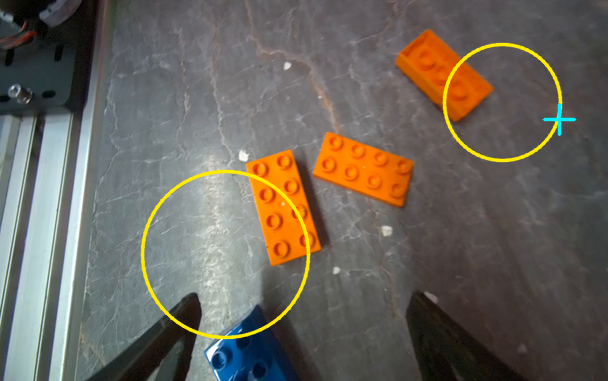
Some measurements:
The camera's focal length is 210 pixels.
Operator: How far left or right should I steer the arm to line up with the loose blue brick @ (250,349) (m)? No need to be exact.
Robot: 0.03 to the left
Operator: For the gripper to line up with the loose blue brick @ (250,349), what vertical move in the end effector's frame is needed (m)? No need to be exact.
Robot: 0.04 down
